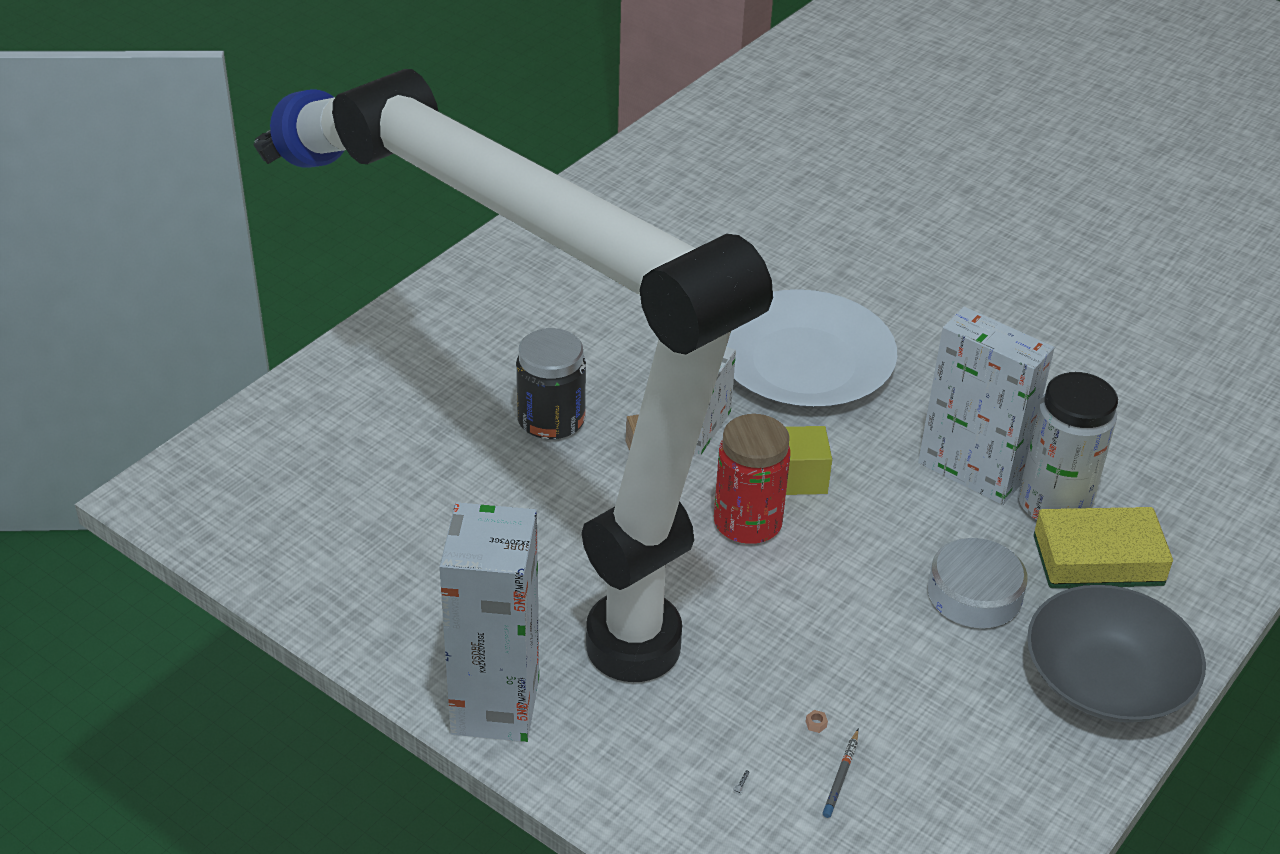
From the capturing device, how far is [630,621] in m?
1.51

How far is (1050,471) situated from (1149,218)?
546 millimetres

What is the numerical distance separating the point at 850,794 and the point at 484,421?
54.7cm

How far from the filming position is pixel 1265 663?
8.238ft

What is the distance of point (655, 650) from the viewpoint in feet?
5.01

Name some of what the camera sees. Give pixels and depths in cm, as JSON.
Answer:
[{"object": "block", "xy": [809, 460], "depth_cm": 169.0}, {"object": "jar", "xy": [752, 478], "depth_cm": 160.7}]

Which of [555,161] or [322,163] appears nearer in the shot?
[322,163]

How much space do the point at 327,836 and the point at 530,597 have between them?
3.181ft

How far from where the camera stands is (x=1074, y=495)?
5.458ft

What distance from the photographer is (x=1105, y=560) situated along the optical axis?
1.62 meters

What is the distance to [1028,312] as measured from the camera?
76.28 inches

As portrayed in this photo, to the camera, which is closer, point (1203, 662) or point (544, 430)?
point (1203, 662)

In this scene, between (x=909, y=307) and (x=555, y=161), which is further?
(x=555, y=161)

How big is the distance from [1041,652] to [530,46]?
7.868ft

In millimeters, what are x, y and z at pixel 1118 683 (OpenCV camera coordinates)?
(411, 220, 1554)

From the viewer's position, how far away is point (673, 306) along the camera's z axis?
1.23 m

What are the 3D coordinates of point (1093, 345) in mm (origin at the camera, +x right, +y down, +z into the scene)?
(476, -86, 1899)

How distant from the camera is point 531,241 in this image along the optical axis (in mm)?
2006
